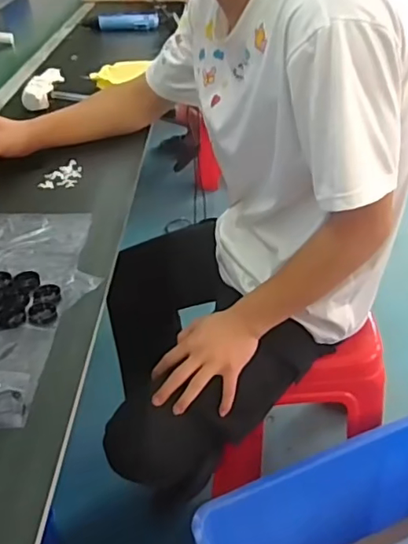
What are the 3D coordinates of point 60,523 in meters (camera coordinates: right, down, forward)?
(-0.299, 0.523, 1.118)

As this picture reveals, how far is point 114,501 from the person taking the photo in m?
1.213

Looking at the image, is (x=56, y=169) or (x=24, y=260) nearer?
(x=24, y=260)

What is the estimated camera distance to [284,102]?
0.643m

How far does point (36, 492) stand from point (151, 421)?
0.352m

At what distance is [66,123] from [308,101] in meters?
0.438

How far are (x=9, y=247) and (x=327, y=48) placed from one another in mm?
428

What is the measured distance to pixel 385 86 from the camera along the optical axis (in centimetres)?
60.2

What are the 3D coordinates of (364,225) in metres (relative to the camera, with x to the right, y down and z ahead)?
(0.202, -0.058, 0.685)

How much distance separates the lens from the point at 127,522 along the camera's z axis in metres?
1.222

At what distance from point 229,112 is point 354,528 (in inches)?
32.99

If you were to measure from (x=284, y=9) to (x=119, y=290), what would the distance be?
703 mm

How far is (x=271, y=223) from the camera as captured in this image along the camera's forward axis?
33.31 inches

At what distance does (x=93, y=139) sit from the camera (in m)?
0.925

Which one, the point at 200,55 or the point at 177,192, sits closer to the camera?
the point at 200,55

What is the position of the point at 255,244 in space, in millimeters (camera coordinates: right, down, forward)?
(83, -43, 872)

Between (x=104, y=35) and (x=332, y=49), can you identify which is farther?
(x=104, y=35)

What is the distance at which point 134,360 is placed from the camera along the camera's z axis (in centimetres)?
117.8

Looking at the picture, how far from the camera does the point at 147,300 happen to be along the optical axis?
1.160 m

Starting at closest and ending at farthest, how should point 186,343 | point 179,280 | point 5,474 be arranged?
1. point 5,474
2. point 186,343
3. point 179,280

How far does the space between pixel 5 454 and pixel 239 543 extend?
2.015 ft

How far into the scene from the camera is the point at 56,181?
2.734 feet

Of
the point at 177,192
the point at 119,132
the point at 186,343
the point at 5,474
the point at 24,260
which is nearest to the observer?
the point at 5,474
